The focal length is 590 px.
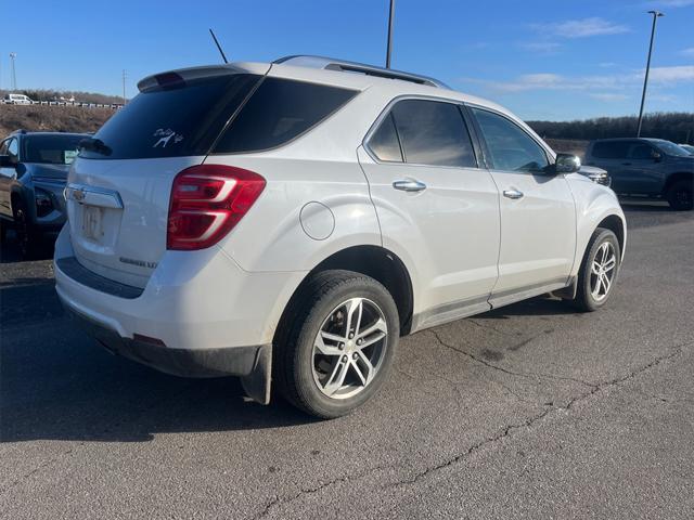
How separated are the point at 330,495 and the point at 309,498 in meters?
0.09

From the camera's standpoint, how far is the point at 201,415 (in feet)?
10.9

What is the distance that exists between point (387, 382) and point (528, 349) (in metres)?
1.33

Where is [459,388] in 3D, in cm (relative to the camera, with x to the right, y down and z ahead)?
(72, 82, 376)

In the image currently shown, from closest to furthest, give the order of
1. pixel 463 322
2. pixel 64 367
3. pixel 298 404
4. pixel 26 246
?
pixel 298 404 < pixel 64 367 < pixel 463 322 < pixel 26 246

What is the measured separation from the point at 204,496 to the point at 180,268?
3.31ft

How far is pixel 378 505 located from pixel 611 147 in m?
17.0

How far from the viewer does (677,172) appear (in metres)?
15.8

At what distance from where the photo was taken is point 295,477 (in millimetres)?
2732

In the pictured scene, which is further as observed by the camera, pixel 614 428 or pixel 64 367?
pixel 64 367

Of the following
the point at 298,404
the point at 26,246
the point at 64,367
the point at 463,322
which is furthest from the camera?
the point at 26,246

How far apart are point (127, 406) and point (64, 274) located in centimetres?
84

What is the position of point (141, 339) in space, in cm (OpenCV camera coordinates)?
(-97, 38, 279)

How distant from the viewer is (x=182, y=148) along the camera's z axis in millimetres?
2863

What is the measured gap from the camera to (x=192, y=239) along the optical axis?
2689 mm

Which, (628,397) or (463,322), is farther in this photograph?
(463,322)

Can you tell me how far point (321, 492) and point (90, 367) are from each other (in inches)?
82.4

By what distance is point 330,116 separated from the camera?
3.26 meters

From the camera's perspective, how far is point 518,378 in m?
3.94

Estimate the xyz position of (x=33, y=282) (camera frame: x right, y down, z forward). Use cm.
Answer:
(-321, 23, 603)

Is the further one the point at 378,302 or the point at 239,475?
the point at 378,302

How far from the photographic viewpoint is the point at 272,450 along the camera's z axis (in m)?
2.96

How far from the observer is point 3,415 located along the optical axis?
3270 mm
